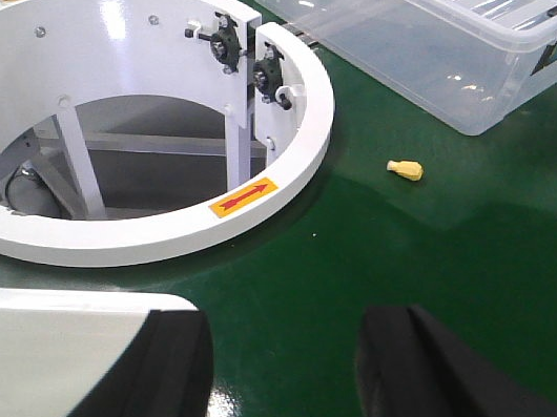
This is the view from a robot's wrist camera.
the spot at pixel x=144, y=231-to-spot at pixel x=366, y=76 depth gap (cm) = 28.2
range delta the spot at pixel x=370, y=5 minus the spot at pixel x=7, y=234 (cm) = 22.1
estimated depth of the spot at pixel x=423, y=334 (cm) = 9.8
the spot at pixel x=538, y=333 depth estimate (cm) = 52.8
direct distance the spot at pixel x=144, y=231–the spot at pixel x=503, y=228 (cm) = 41.8
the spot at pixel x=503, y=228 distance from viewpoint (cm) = 62.7
